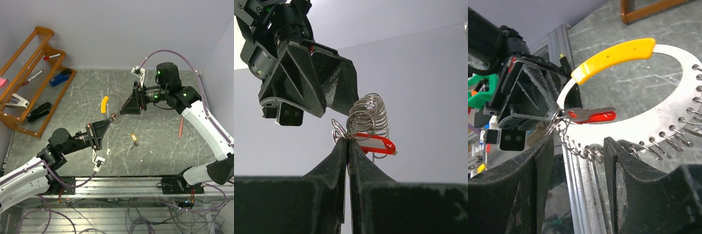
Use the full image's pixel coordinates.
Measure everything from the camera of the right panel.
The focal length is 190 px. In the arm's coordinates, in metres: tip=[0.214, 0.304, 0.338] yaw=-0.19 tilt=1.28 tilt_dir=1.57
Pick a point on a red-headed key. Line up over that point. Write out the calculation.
Red-headed key: at (590, 116)
Where the gripper would land: (593, 141)
Error right in the image: about -0.007 m
Error up in the image: about 0.027 m
Image right, in the arm's axes = (cos(yaw), sin(yaw)) = (cos(-0.19), sin(-0.19)) = (0.982, -0.189)
Image up, in the arm's axes = (-sin(yaw), cos(yaw)) = (0.189, 0.982)
Move = error right * image right + error up * image up = -0.007 * (0.982, -0.189) + 0.027 * (0.189, 0.982) = (-0.002, 0.028) m
New position = tip + move = (0.214, 0.304) + (-0.002, 0.028) = (0.212, 0.332) m
Distance to move = sqrt((-0.002)^2 + 0.028^2) = 0.028 m
Lined up before the move (within 0.02 m)? 0.028 >= 0.02, so no
